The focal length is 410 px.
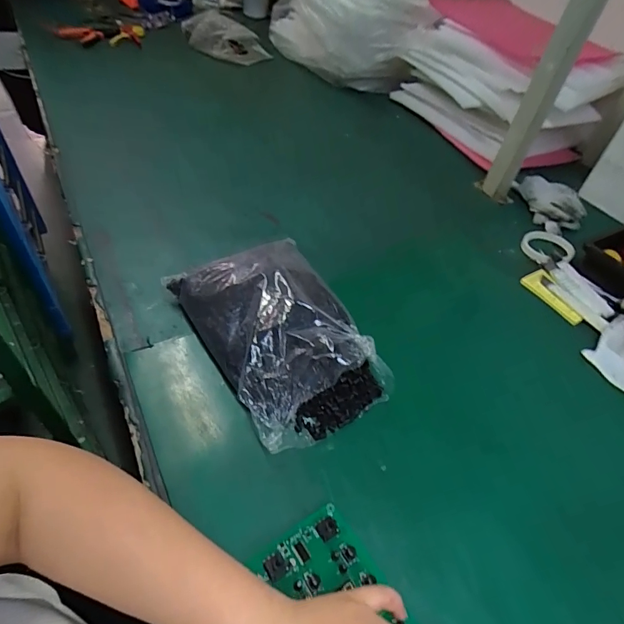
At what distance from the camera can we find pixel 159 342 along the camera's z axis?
0.548m

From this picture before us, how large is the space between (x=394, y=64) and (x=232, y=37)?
21.07 inches

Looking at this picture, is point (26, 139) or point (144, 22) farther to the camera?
point (26, 139)

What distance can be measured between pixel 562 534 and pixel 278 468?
0.316 metres

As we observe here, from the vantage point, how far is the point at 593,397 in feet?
1.806

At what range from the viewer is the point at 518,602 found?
409 mm

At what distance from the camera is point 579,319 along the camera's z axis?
658 mm

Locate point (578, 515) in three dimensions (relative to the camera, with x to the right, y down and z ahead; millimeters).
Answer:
(291, 224, 446)

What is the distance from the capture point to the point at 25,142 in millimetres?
2264

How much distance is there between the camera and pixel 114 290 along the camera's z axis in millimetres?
620

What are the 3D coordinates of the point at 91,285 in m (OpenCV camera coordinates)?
(-0.333, -0.039, 0.612)

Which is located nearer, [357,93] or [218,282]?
[218,282]

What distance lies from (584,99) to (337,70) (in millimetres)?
636

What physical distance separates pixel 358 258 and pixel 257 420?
1.335 ft

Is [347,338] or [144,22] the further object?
[144,22]

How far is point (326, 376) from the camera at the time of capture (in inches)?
17.89

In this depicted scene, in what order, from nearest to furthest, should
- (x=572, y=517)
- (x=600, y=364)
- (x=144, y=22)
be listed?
(x=572, y=517)
(x=600, y=364)
(x=144, y=22)

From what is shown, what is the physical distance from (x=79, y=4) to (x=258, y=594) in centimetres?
218.0

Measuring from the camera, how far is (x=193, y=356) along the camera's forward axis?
541 millimetres

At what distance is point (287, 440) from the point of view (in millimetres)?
459

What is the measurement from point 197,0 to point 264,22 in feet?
0.985

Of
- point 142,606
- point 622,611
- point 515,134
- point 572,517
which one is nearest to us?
point 142,606

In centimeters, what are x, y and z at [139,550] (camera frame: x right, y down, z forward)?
(-12.2, 16.8, 27.9)
